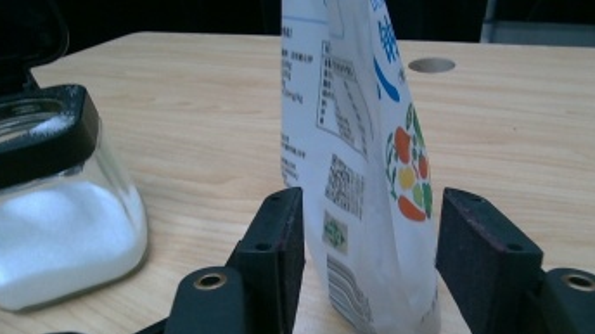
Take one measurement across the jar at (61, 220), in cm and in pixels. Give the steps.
Actual span ~ 10.3 cm
Edge pixels: (61, 85), (61, 296)
Apparent span = 296 - 85 = 211 px
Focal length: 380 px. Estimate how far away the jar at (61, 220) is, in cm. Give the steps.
Depth = focal length * actual span / apparent span = 380 * 10.3 / 211 = 18.5 cm
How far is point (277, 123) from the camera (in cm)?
32.1
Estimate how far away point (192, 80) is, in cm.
43.0
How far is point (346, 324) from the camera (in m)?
0.160
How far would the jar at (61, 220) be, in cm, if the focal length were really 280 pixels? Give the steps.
Depth = focal length * actual span / apparent span = 280 * 10.3 / 211 = 13.7 cm
